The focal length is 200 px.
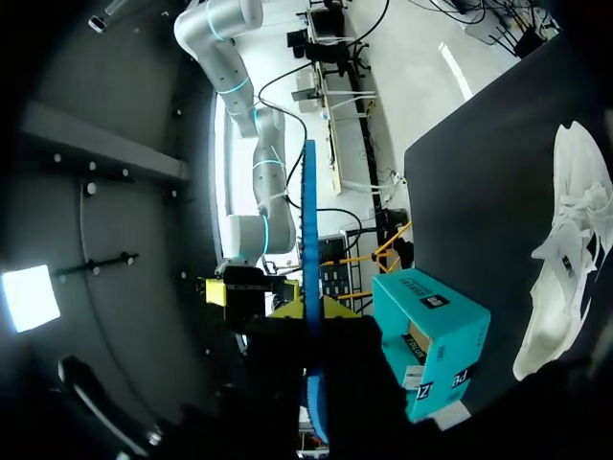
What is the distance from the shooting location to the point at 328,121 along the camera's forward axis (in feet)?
8.918

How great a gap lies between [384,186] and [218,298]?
278.0cm

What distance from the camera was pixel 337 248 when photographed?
2753 mm

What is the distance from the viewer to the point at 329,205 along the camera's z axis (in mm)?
3130

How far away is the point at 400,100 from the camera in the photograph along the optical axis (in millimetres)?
1748

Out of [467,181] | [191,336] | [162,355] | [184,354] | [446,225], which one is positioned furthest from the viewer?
[191,336]

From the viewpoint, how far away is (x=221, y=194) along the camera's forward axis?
290.2cm

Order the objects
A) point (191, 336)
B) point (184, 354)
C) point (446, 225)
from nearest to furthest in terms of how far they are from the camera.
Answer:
point (446, 225) < point (184, 354) < point (191, 336)

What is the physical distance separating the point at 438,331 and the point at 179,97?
15.070 feet

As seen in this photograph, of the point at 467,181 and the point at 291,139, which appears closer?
the point at 467,181

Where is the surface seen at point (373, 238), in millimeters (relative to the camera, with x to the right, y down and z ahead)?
(982, 202, 3101)

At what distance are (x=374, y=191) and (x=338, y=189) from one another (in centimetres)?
73.5

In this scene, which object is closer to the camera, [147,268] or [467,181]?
[467,181]

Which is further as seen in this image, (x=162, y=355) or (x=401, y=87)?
(x=162, y=355)

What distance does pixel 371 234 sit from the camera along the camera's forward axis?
3.099m

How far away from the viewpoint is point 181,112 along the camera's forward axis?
284.7cm

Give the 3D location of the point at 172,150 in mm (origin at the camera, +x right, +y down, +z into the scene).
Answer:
(-2427, -1306, 2754)

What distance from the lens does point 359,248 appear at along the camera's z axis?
10.176 ft

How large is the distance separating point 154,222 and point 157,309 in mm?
1312

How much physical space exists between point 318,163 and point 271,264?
67.59 inches

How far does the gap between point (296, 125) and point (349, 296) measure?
2751 mm

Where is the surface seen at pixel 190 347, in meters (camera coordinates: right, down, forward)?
(-2.118, 2.134, 2.575)

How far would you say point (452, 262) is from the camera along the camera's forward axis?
15.82 inches
